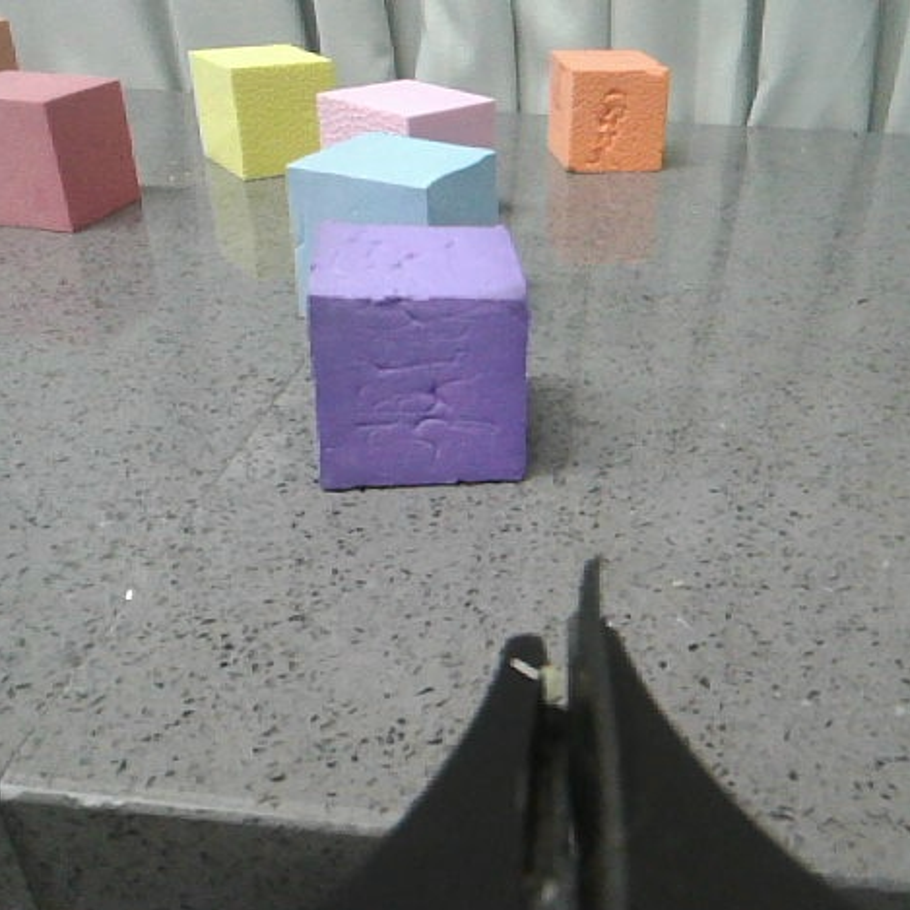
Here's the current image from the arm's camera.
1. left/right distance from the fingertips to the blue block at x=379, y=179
The TCP must translate sideways to align with the blue block at x=379, y=179, by 6 centimeters to the left.
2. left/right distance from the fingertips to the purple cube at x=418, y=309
The TCP must translate sideways to align with the purple cube at x=418, y=309, by 4 centimeters to the left.
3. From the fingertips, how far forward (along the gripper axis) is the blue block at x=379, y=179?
The along-axis distance from the fingertips to the blue block at x=379, y=179 works out to 25 centimeters.
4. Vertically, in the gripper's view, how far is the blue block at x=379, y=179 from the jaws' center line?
Measured in the wrist cam image, the blue block at x=379, y=179's vertical distance from the end effector's aim line is 4 centimeters up.
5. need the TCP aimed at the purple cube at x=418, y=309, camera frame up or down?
In my own camera frame, to point at the purple cube at x=418, y=309 I have to go up.
